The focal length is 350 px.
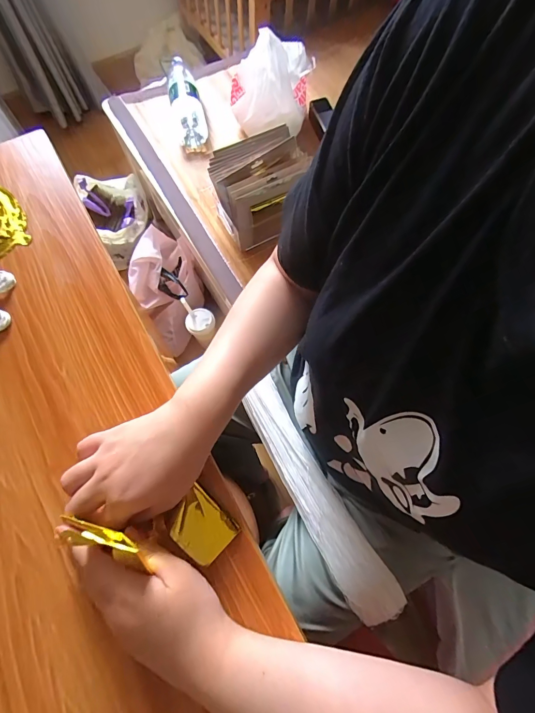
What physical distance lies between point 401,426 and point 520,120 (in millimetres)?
204

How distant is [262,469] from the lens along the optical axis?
1.023 meters

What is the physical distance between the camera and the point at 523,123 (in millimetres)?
171

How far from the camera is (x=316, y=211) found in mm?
306

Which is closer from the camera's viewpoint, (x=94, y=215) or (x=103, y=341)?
(x=103, y=341)

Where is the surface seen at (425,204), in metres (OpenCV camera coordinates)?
(0.096, -0.092, 0.210)

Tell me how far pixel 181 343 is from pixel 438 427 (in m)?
0.998

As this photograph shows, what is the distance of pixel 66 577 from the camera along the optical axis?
318 mm

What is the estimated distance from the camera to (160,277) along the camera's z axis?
3.461 ft

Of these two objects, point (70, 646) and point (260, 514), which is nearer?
point (70, 646)

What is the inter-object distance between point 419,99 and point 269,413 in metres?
0.446

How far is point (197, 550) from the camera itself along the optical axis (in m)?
0.343

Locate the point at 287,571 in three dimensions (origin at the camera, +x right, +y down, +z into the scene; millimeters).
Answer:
(29, 318, 513)

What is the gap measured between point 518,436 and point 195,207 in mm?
869

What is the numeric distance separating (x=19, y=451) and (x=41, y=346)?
0.117m

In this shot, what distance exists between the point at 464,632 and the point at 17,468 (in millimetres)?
652

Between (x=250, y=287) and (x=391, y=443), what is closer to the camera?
(x=391, y=443)

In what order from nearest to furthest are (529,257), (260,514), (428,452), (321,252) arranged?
1. (529,257)
2. (428,452)
3. (321,252)
4. (260,514)

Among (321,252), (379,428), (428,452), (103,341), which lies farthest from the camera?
(103,341)

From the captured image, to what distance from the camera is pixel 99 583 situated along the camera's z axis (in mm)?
267

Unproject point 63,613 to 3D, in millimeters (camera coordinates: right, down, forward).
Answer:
(-182, 229, 309)

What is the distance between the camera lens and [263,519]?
1018 millimetres

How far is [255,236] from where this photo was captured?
0.825m
